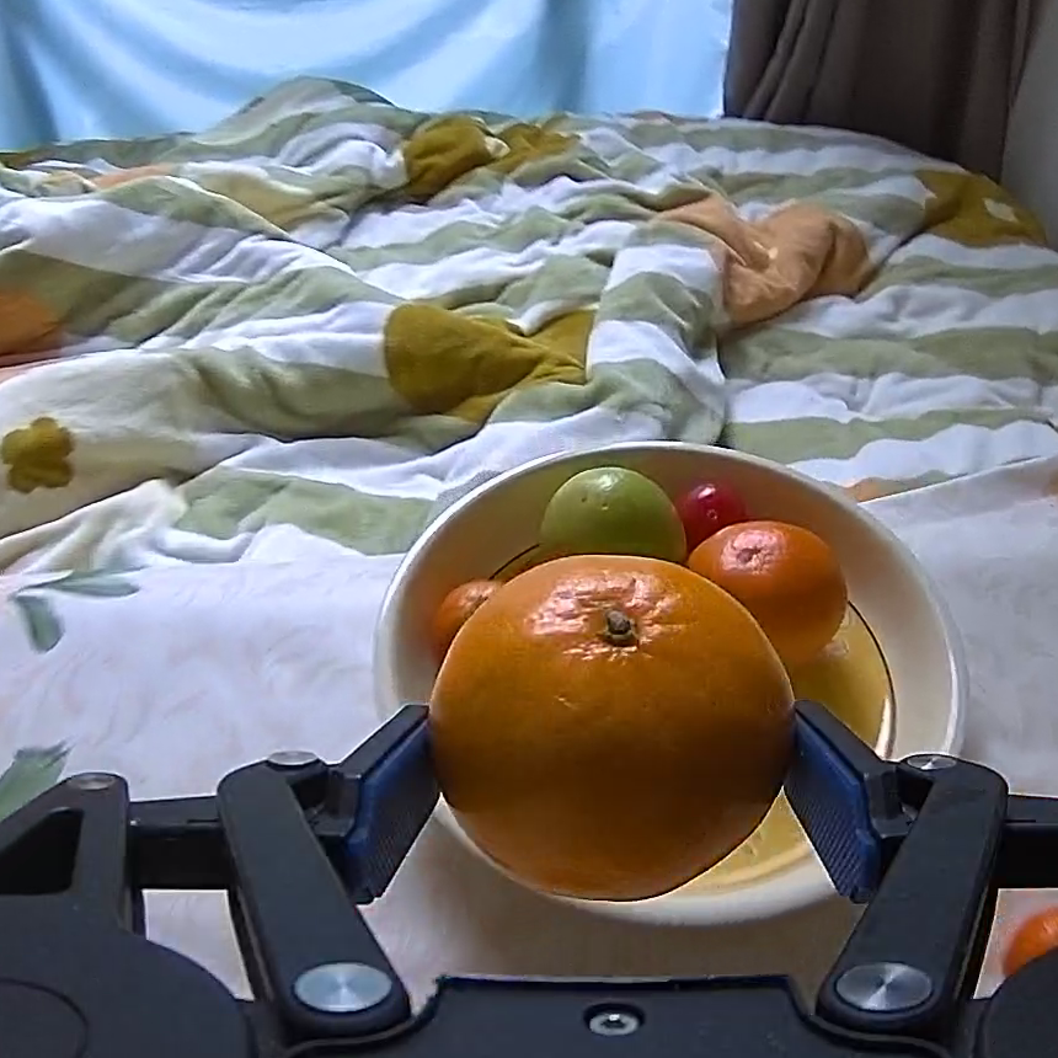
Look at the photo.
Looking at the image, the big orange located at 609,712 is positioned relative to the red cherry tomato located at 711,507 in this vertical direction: down.
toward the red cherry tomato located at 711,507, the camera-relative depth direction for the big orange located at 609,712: farther
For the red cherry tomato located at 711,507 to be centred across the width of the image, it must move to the left.
